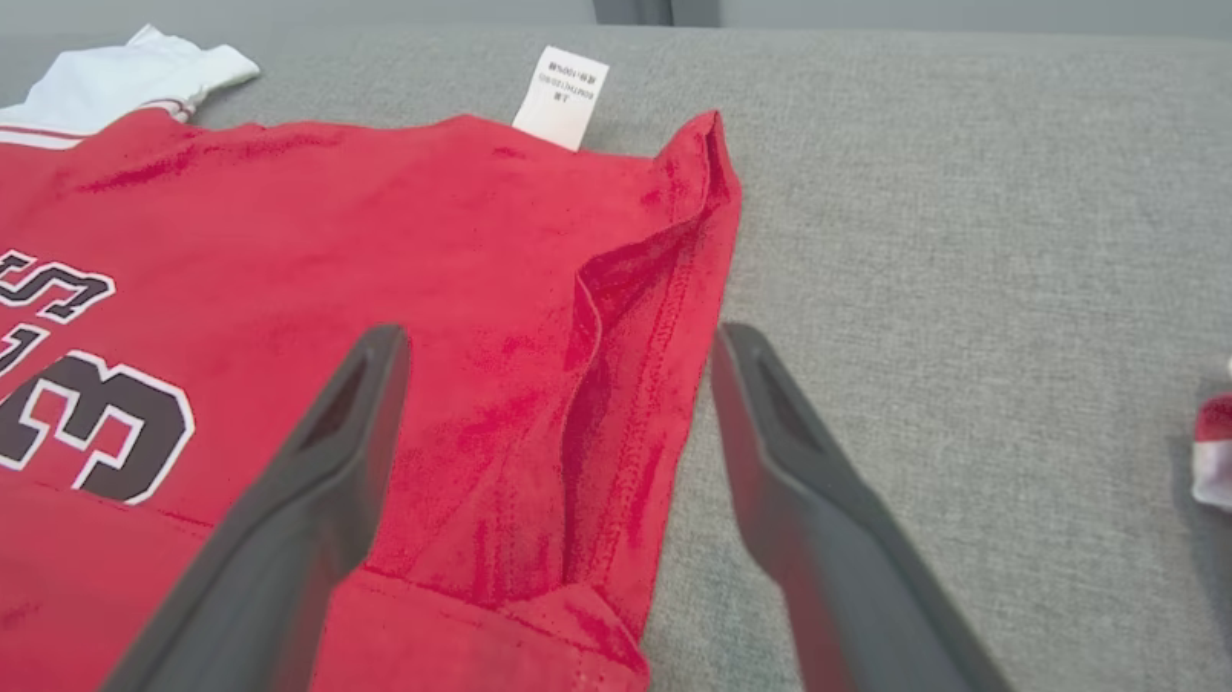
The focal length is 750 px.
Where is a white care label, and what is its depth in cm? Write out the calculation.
Pixel: (569, 78)
Edge pixels: (544, 138), (576, 55)
Apparent span = √((576 − 544)² + (138 − 55)²) = 89 px
Real span ≈ 3.0 cm
Depth = focal length × real span / apparent span = 750 × 3.0 / 89 = 25.3 cm
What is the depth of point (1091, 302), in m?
0.20
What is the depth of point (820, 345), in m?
0.21
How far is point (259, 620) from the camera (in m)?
0.07
